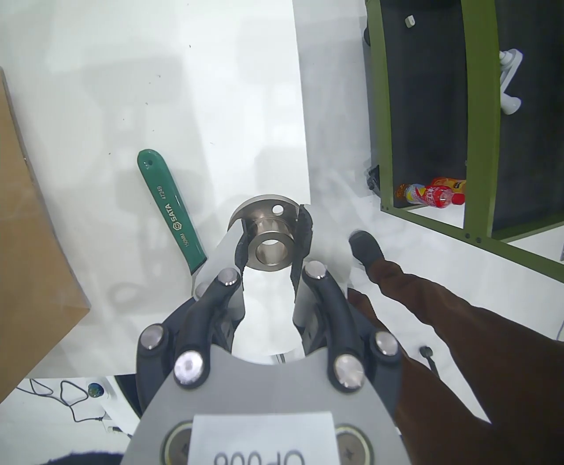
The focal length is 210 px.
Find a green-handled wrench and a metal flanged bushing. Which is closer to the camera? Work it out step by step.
Green-handled wrench: at (172, 212), depth ≈ 18.3 cm
Metal flanged bushing: at (268, 249), depth ≈ 13.6 cm
Comparison: 13.6 < 18.3
Answer: metal flanged bushing
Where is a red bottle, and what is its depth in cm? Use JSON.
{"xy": [434, 193], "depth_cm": 57.4}
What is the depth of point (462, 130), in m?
0.665
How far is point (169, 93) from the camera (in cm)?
16.3
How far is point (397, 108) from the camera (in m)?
0.621
